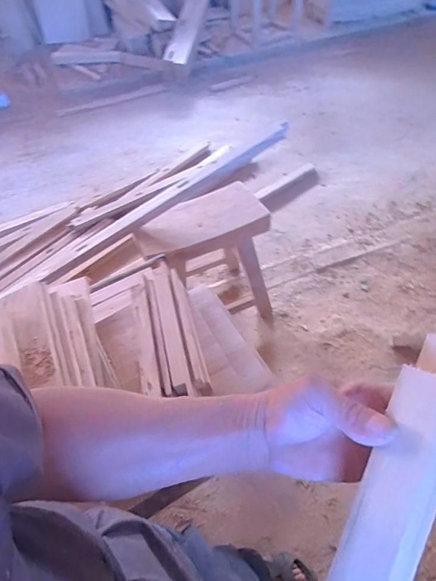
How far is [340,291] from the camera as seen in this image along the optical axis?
5.572 ft

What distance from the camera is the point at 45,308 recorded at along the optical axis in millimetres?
706

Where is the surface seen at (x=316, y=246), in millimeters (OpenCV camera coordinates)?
(495, -223, 1889)

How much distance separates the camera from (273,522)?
1167 millimetres

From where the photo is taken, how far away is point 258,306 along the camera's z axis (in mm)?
1610

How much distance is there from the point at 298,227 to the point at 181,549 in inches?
68.02

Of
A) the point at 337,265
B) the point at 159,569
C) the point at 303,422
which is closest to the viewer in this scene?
the point at 303,422

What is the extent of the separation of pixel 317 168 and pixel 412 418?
2.242 m

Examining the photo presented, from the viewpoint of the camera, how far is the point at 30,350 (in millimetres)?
649

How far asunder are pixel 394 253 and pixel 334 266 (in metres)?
0.325

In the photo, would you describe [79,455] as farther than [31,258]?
No

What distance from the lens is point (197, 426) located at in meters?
0.323

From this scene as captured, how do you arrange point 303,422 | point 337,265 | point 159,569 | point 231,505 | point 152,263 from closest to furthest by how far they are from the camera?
point 303,422
point 159,569
point 152,263
point 231,505
point 337,265

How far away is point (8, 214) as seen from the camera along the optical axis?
2.129m

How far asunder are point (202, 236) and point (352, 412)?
3.446ft

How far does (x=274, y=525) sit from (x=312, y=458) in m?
1.039

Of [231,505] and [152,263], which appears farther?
[231,505]

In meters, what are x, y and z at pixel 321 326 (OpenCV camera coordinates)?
(0.435, 0.152, 1.586)

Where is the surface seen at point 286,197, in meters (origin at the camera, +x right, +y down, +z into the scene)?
(0.390, -0.529, 2.150)

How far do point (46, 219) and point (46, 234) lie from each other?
12.2 cm

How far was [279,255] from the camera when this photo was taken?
1.858m

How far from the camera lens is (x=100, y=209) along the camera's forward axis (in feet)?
6.577
